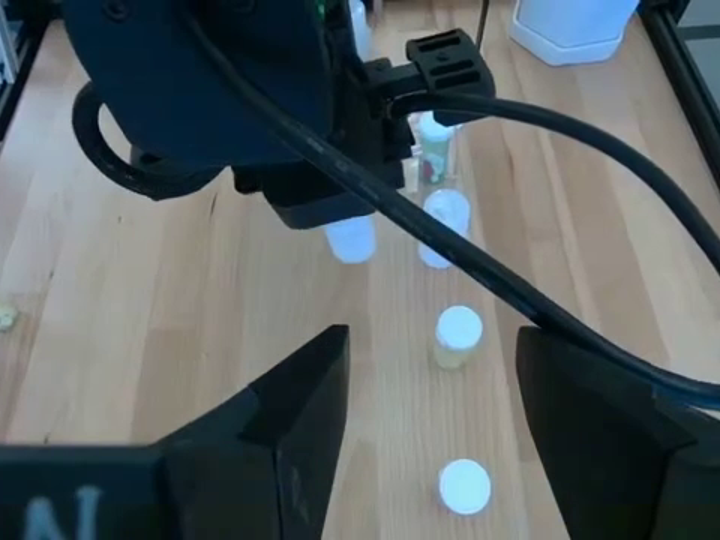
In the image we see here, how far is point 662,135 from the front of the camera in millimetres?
474

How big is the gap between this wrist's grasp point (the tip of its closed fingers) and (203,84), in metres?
0.088

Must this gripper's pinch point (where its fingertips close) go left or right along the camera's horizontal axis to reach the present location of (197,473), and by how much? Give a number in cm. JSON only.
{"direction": "left", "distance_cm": 3.0}

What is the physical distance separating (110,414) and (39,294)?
0.137 meters

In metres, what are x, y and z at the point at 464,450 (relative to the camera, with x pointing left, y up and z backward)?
(-0.068, -0.118, -0.313)

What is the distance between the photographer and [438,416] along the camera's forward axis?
0.325m

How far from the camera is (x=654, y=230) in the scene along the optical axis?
427mm

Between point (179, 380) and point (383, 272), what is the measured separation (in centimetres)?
18.4

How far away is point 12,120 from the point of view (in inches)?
21.42

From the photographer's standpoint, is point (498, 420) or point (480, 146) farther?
point (480, 146)

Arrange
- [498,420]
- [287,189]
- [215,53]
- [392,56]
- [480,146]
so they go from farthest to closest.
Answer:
[392,56]
[480,146]
[498,420]
[287,189]
[215,53]

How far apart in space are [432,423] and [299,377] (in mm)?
265

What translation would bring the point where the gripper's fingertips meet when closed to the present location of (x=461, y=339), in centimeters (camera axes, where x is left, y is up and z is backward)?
(-4.4, -2.4, -17.7)

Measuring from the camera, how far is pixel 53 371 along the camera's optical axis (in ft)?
1.333

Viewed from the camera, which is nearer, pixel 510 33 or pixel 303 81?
pixel 303 81

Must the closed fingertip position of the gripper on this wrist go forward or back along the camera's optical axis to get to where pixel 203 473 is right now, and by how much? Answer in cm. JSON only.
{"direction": "back", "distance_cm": 6.7}

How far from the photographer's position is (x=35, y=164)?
0.511 m

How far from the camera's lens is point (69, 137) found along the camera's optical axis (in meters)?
0.524

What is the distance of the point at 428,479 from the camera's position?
0.307m

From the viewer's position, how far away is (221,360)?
39.9 cm

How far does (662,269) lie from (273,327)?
334 mm

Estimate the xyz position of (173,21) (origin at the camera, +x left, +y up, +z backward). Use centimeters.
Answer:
(4.4, 5.8, -11.5)

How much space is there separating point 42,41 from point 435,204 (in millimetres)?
560

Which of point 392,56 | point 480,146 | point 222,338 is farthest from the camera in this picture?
point 392,56

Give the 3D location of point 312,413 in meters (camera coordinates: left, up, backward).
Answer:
(0.007, -0.022, -0.075)

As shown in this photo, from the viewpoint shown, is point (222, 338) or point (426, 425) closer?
point (426, 425)

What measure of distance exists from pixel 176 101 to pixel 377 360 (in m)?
0.249
